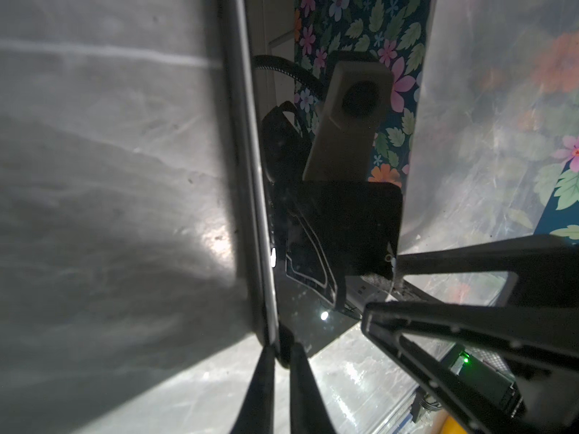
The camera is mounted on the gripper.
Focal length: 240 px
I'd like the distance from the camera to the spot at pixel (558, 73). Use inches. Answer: around 9.1in
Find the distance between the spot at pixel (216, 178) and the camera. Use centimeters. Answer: around 7.2cm
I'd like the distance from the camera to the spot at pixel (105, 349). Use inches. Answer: around 2.7in
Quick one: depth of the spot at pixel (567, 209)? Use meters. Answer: around 0.478m
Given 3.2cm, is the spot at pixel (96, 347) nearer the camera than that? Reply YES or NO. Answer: NO
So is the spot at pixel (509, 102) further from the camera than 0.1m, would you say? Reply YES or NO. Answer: YES
